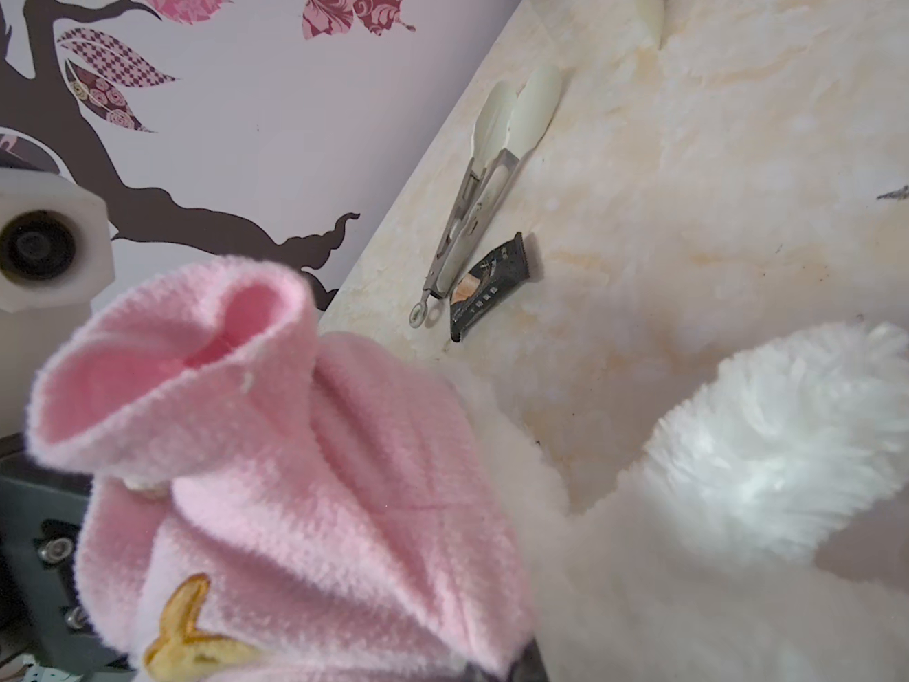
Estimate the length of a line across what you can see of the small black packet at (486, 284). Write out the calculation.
Physical span: about 7.7 cm
Opposite edges: (450, 318), (526, 249)
Span in pixels = sqrt((526 - 450)^2 + (318 - 249)^2) = 103 px
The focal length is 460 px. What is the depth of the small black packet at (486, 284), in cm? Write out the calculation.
Distance from the camera = focal length * physical span / span in pixels = 460 * 7.7 / 103 = 34.4 cm
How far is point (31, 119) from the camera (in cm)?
46.0
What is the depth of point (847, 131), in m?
0.233
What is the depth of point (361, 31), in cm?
58.2
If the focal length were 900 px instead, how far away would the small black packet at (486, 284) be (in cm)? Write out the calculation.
Distance from the camera = focal length * physical span / span in pixels = 900 * 7.7 / 103 = 67.3 cm
